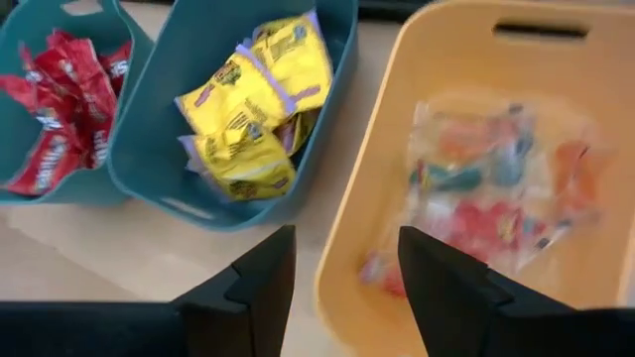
Depth reading at point 357,229? (in cm) Answer in JSON.
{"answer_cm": 19.6}
how far away is point 320,192 from the camera in this shot
(in cm) Answer in JSON.
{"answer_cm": 26.3}
Could you work out the distance between point 357,229 and point 409,155? (in cm) Answer in JSON.
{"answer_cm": 8.3}
Point 107,126 is how far from the camera? (in cm) Answer in JSON.
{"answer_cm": 30.8}
I need to know which of point 103,221 and point 409,155 is farther from the camera. Answer in JSON.
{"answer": "point 103,221"}
Estimate the camera's range to point 270,140. (in cm) Answer in JSON.
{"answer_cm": 22.6}
